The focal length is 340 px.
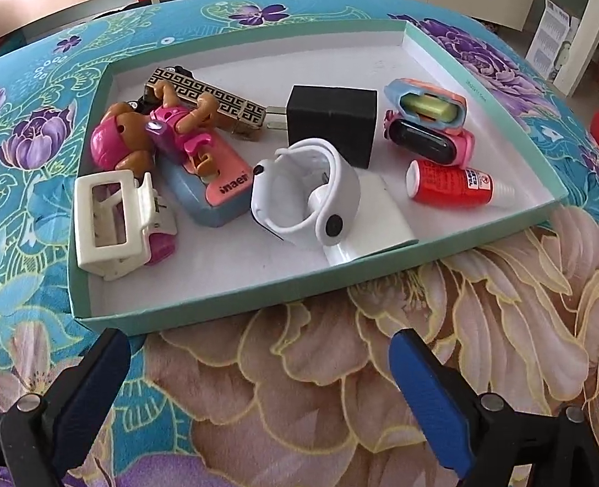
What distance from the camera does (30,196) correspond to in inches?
7.42

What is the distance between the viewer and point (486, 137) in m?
0.231

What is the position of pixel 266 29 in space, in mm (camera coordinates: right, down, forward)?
(-24, -189, 254)

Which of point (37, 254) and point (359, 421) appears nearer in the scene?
point (359, 421)

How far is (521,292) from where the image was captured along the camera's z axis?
0.540 feet

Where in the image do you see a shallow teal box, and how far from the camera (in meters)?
[314,285], 0.148 meters

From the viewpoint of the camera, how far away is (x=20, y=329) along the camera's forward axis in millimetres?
139

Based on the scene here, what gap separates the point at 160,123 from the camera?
6.09 inches

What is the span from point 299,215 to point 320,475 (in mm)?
124

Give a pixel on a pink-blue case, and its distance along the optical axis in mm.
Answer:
[430, 119], 166 mm

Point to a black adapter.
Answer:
[333,117]

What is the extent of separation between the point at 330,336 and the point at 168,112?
14.3 centimetres

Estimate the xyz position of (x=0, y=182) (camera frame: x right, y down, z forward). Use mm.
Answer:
(-247, -52, 195)

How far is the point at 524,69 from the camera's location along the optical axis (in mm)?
313

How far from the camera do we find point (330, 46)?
0.925 feet

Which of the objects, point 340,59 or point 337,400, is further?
point 340,59

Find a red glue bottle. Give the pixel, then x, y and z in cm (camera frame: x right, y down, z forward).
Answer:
(446, 185), at (8.5, -3.2, 17.9)

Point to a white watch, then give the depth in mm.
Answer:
(303, 191), 180 mm

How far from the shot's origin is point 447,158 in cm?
17.4

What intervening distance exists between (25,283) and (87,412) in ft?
0.462

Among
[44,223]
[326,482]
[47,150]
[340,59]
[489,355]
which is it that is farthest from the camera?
[340,59]

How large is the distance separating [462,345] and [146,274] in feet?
0.547
